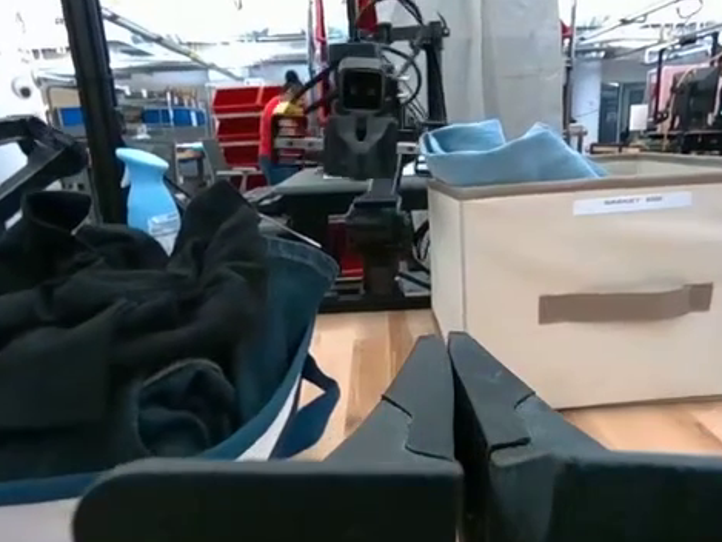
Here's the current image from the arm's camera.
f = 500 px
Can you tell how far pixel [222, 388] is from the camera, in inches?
Approximately 8.7 inches.
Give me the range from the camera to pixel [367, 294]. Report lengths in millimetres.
731 millimetres.
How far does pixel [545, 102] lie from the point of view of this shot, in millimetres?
Roughly 2297 millimetres.
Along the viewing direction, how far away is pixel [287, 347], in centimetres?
Estimated at 27.5 centimetres.
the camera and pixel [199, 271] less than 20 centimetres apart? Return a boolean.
false
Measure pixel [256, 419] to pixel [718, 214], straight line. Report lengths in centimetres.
Looks like 35.4 centimetres.
